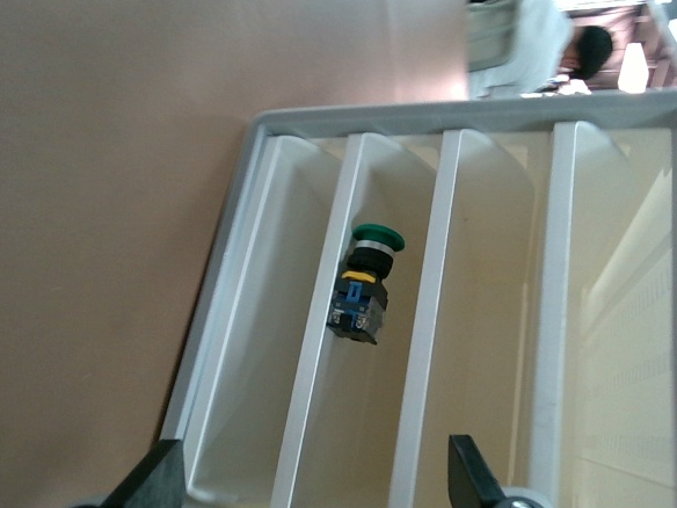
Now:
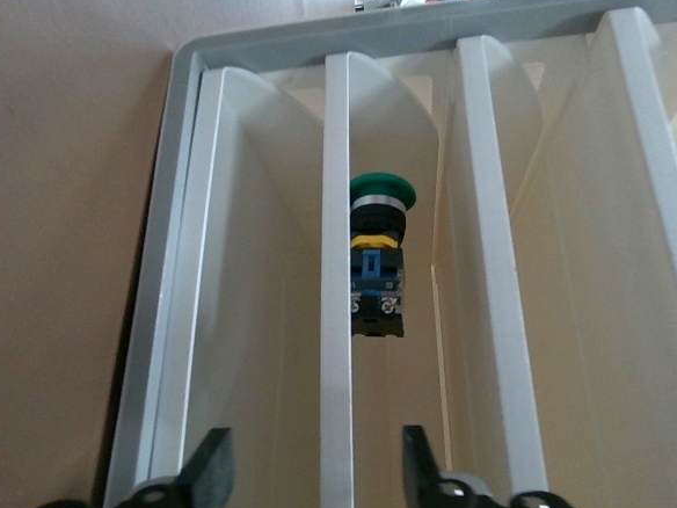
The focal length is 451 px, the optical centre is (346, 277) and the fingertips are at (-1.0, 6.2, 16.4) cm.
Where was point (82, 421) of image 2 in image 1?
[157, 375]
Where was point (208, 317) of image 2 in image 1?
[248, 311]
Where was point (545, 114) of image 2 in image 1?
[534, 182]
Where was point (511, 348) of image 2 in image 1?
[419, 368]
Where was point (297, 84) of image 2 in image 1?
[335, 145]
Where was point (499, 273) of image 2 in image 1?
[424, 315]
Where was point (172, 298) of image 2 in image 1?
[221, 299]
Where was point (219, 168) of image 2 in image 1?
[271, 202]
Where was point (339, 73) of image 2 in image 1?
[356, 148]
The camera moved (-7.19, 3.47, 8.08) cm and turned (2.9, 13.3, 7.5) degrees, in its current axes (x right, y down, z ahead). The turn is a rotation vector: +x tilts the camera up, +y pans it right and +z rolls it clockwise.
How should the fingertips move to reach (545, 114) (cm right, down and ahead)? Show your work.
In image 1: (534, 182)
Lens distortion: small
With the camera's turn undone = (534, 182) rotated by (-2.9, -13.3, -7.5) degrees = (408, 195)
Shift in x = 408 - 545 = -137 px
Pixels from centre = 408 - 346 = 62 px
Depth = (focal length * move right - pixels from centre * move ahead) / shift = (451 * (-7.19) - 62 * 8.08) / (-137) = (-3242.69 - 500.96) / (-137) = -3743.65 / (-137) = 27.3 cm
Right of the camera: about 12.2 cm
Down from the camera: about -10.0 cm
From the fingertips = (right, down, depth) - fingertips = (12.2, -10.0, 27.3) - (-1.0, 6.2, 16.4) = (13.2, -16.2, 10.9) cm
Between the fingers? no
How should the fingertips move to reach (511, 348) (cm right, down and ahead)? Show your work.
In image 1: (419, 368)
Lens distortion: small
With the camera's turn undone = (419, 368) rotated by (-2.9, -13.3, -7.5) degrees = (327, 387)
Shift in x = 327 - 511 = -184 px
Pixels from centre = 327 - 346 = -19 px
Depth = (focal length * move right - pixels from centre * move ahead) / shift = (451 * (-7.19) - (-19) * 8.08) / (-184) = (-3242.69 - (-153.52)) / (-184) = -3089.17 / (-184) = 16.8 cm
Right of the camera = (x - centre x) * depth / focal length = (511 - 346) * 16.8 / 451 = 6.1 cm
Down from the camera = (y - centre y) * depth / focal length = (348 - 277) * 16.8 / 451 = 2.6 cm
From the fingertips = (right, down, depth) - fingertips = (6.1, 2.6, 16.8) - (-1.0, 6.2, 16.4) = (7.1, -3.6, 0.4) cm
Between the fingers? no
